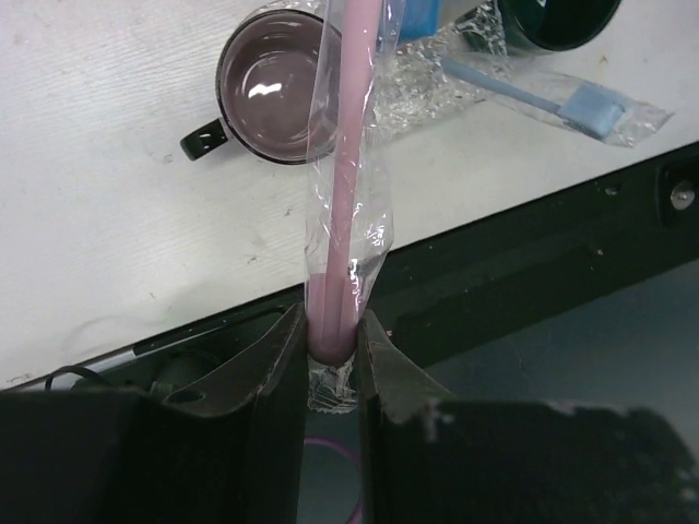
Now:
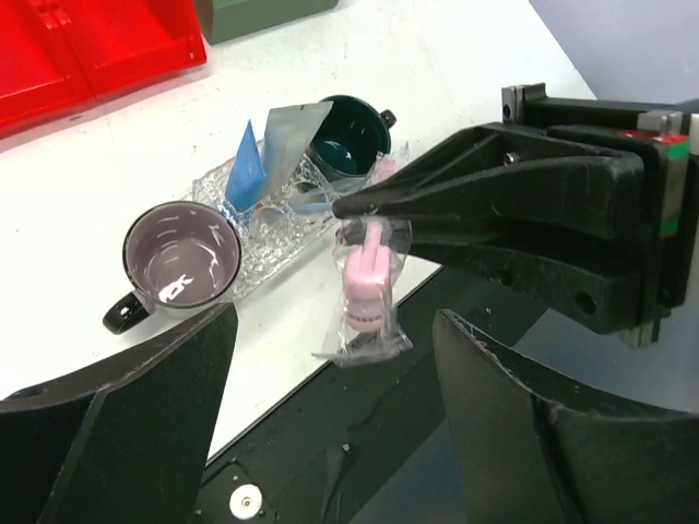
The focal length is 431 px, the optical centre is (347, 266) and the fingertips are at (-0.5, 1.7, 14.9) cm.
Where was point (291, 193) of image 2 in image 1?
[448, 46]
